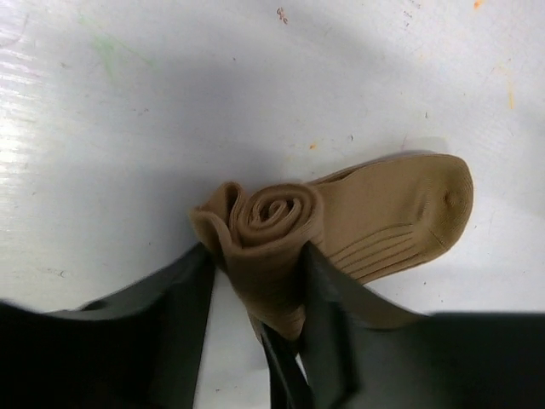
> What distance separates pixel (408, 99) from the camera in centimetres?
16.8 centimeters
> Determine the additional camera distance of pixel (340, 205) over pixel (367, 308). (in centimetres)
9.6 centimeters
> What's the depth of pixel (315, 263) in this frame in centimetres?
11.3 centimeters
